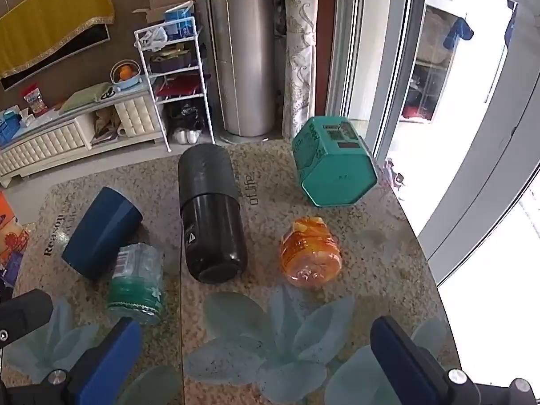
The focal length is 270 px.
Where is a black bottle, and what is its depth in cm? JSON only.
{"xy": [214, 241], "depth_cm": 27.8}
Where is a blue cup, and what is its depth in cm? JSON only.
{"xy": [110, 221], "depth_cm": 31.4}
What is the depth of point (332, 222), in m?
0.36
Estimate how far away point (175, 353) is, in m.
0.28
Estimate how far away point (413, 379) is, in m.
0.07
